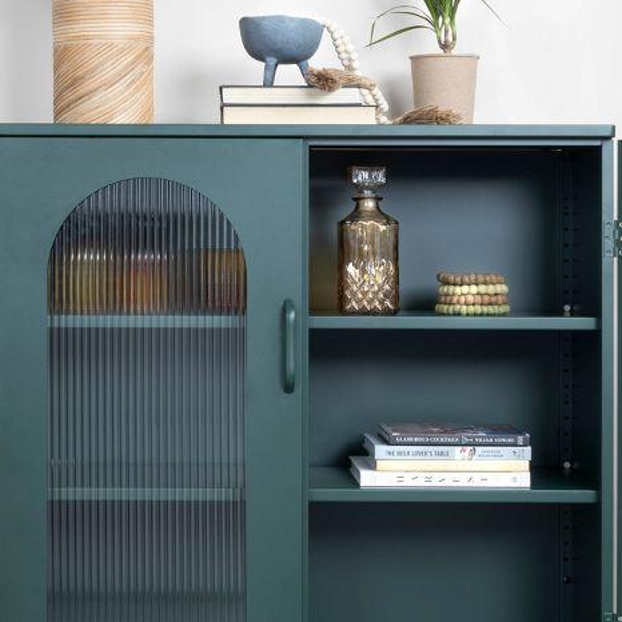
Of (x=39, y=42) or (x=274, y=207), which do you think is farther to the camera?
(x=39, y=42)

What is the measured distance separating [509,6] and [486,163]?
1.10 feet

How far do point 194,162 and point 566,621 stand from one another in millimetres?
1169

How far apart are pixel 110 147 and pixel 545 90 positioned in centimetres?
95

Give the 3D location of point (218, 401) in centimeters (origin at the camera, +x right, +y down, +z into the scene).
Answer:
(-16, 15, 205)

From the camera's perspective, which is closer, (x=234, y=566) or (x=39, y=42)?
(x=234, y=566)

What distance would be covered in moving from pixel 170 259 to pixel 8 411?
0.37m

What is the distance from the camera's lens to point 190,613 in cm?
205

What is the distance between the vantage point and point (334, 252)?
2.40 meters

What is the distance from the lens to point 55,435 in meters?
2.03

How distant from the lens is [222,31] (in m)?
2.45

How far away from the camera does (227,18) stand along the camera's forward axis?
8.03ft

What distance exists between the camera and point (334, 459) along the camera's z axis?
241cm

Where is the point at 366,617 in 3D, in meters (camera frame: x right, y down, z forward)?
(0.11, 0.61, 2.41)

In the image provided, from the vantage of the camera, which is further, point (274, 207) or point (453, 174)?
point (453, 174)

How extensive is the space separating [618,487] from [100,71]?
1.19 meters

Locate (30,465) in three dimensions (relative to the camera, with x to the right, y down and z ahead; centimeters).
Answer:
(-47, 26, 202)

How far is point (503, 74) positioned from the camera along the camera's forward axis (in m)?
2.49

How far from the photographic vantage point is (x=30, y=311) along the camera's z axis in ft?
6.60

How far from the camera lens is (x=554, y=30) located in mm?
2495

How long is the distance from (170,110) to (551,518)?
3.64 ft
